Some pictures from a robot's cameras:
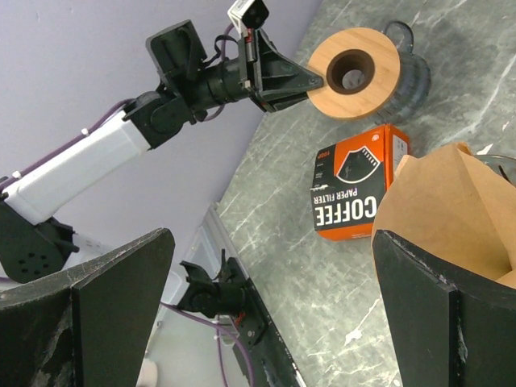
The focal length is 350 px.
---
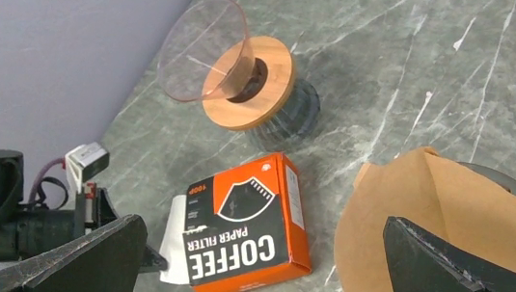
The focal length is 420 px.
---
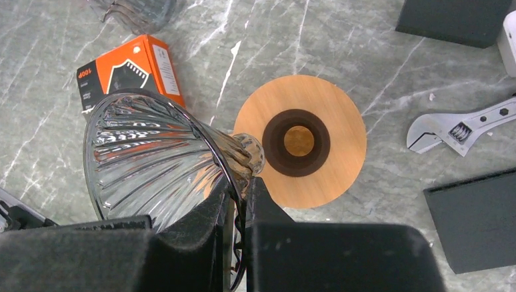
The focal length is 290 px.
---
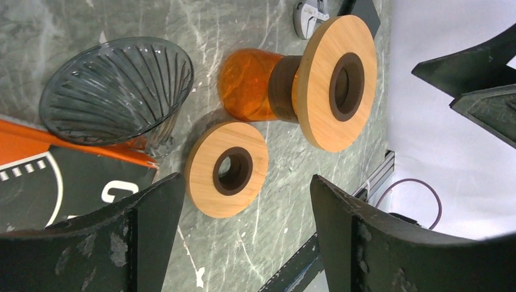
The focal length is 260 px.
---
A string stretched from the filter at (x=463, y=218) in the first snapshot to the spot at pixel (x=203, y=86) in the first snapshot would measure 38.1 centimeters.
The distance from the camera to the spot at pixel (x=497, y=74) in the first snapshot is 39.6 centimeters.
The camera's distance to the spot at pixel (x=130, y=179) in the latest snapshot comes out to 20.8 centimeters.
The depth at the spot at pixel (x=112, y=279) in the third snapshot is 3.0 centimeters.
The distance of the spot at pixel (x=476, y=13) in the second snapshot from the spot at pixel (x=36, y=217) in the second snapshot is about 55.7 centimeters.
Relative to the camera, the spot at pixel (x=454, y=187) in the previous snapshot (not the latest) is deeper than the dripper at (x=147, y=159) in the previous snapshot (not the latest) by 16.1 centimeters.
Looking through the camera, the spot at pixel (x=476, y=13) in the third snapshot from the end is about 49.9 centimeters away.
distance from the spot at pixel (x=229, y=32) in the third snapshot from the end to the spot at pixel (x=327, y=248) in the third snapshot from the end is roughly 25.5 centimeters
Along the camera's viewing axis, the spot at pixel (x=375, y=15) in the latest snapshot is 48.3 centimeters out.
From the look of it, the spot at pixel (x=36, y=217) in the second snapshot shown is 45.6 centimeters from the camera.
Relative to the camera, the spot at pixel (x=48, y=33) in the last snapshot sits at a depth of 19.5 centimeters.
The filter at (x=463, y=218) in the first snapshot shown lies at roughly 22.7 centimeters from the camera.
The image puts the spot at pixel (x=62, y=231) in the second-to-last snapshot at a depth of 3.3 centimeters.
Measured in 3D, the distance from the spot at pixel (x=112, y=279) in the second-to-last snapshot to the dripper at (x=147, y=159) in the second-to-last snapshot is 15.4 centimeters.
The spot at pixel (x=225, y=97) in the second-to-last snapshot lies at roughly 42.5 centimeters from the camera.
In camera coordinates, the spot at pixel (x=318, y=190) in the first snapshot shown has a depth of 52.5 centimeters.
